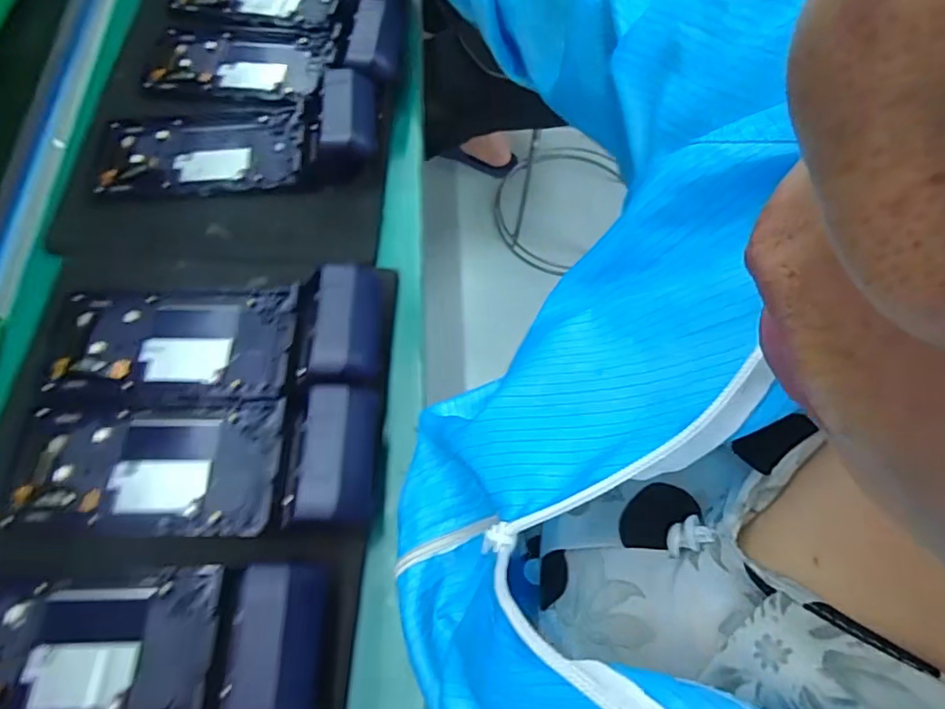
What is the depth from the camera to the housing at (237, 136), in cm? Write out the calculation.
Edge pixels: (93, 183), (378, 115)
Real size across the view ≈ 22.6 cm
Size in the image = √((378 − 93)² + (183 − 115)²) = 293 px
Focal length ≈ 590 px
Depth = focal length × real size / size in the image = 590 × 22.6 / 293 = 45.5 cm
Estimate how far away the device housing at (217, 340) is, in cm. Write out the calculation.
Edge pixels: (48, 360), (390, 321)
Real size across the view ≈ 22.5 cm
Size in the image = √((390 − 48)² + (360 − 321)²) = 344 px
Depth = focal length × real size / size in the image = 590 × 22.5 / 344 = 38.6 cm
